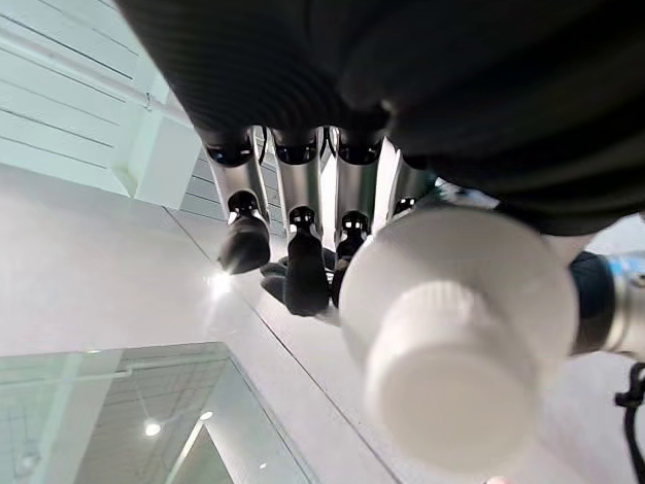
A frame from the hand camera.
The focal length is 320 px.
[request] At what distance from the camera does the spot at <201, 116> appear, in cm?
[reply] 8.8
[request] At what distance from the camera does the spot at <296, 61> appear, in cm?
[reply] 6.4
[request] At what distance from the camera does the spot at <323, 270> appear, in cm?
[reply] 12.7
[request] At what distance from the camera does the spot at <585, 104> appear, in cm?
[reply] 4.9
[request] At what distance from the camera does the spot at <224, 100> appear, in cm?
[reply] 7.7
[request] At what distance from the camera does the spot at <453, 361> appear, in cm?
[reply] 8.5
